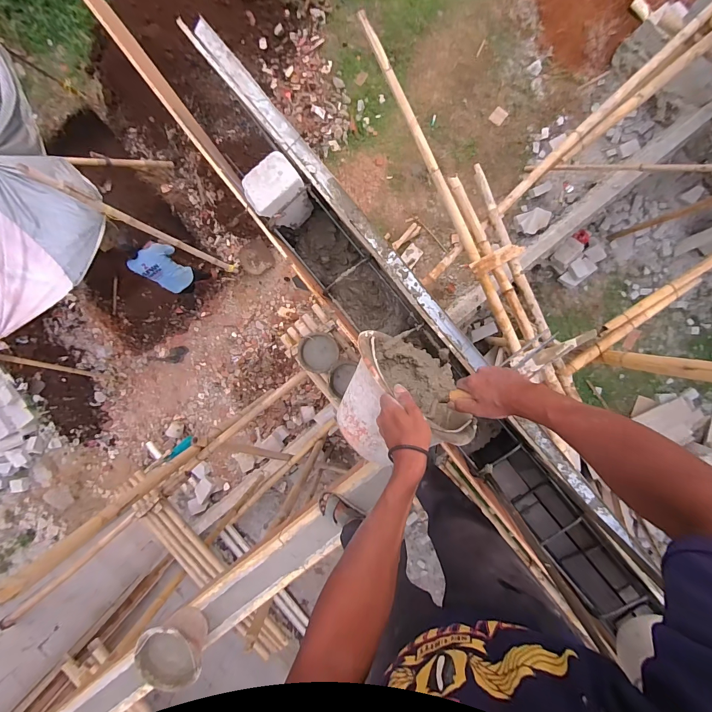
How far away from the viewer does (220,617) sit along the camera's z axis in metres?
1.46

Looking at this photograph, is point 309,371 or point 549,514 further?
point 309,371

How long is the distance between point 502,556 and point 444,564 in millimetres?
161

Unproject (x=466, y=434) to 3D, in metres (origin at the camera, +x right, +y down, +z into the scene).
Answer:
(0.186, 0.132, 0.580)

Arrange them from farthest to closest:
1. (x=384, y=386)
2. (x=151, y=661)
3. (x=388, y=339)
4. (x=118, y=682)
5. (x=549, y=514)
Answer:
(x=118, y=682) → (x=151, y=661) → (x=549, y=514) → (x=388, y=339) → (x=384, y=386)

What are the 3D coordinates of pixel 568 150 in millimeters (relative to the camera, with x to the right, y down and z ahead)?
(1341, -1297, 2179)

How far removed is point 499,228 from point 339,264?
5.426ft

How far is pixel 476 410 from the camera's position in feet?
1.73

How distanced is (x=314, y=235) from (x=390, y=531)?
71.4 cm

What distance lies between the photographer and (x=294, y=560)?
1.39 metres

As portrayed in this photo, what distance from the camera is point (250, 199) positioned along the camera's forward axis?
2.289ft

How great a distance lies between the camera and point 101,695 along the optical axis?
1577 mm

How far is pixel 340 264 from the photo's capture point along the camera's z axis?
88.7 cm

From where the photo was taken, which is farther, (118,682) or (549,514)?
(118,682)

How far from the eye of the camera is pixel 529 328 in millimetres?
2259

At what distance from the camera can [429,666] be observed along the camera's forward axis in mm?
307

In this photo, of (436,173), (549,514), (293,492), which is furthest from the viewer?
(293,492)

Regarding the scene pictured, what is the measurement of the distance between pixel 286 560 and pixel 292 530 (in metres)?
0.12

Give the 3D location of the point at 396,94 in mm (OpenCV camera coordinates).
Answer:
(245, -1594, 2103)

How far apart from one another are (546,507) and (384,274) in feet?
2.53

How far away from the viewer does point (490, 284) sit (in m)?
2.21

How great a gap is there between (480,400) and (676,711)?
36.8cm

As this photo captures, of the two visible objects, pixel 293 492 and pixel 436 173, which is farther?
pixel 293 492
